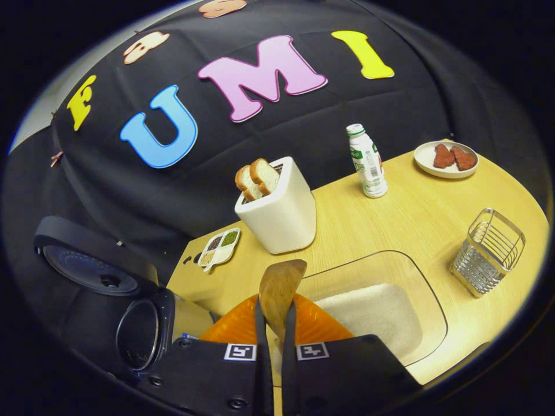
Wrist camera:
> Need depth of the wooden spoon near (280, 289) from the camera. Answer in centimeters.
11.2
> what depth is the white toaster near (279, 211) at
Answer in centimeters.
34.6
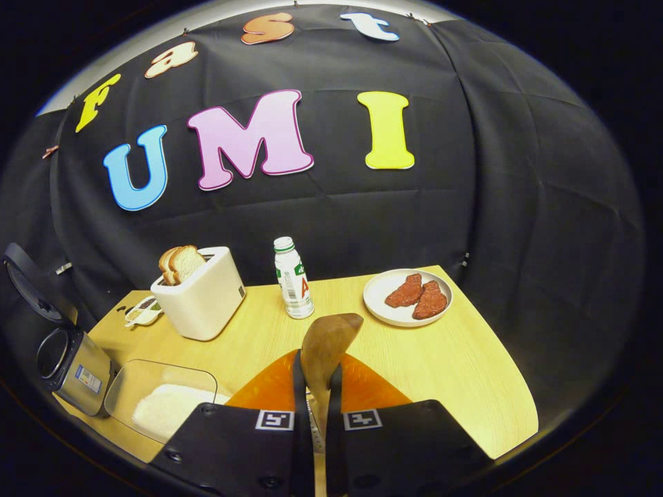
> Need depth of the wooden spoon near (325, 345) from the camera. Answer in centimeters.
10.8
> what depth is point (448, 310) at
Answer in centimeters.
40.9
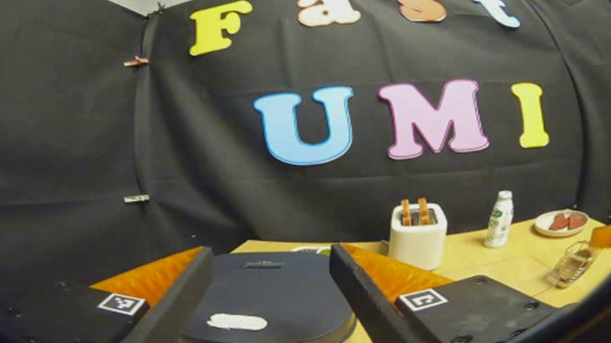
> Need depth of point (308, 99) from the camera. Answer in centimeters.
87.5
> what depth is point (236, 195) at
Answer in centimeters.
90.9
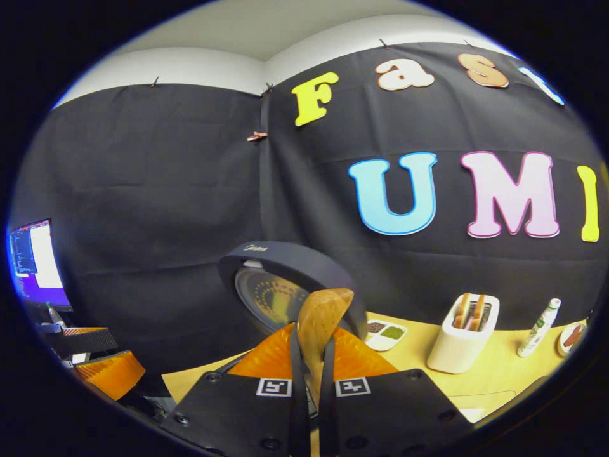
> Need depth of the small dish near (384, 334) from the camera. Answer in centimeters.
50.0
> what depth is the wooden spoon near (319, 320) at
Answer in centimeters.
10.9
